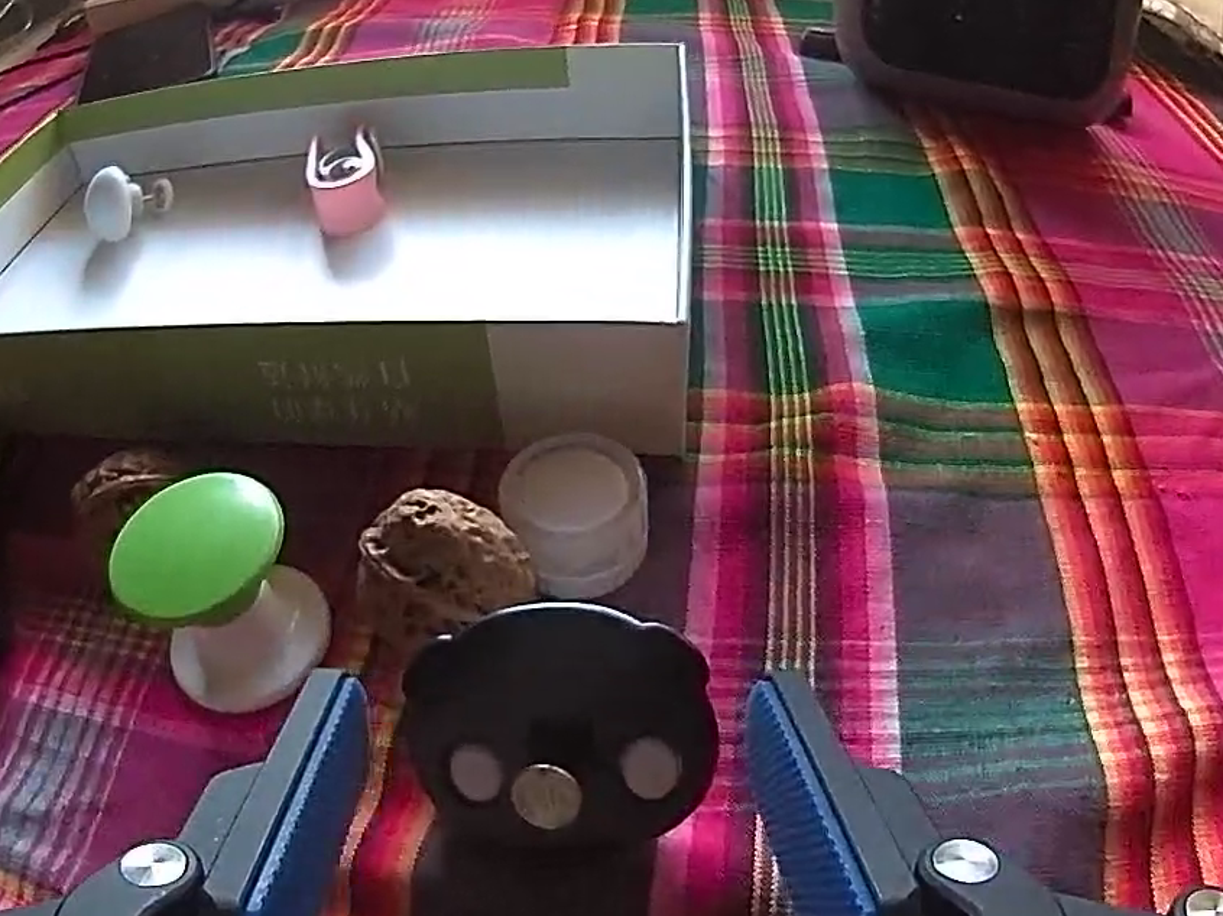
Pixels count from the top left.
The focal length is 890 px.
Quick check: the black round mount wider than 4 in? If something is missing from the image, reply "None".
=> no
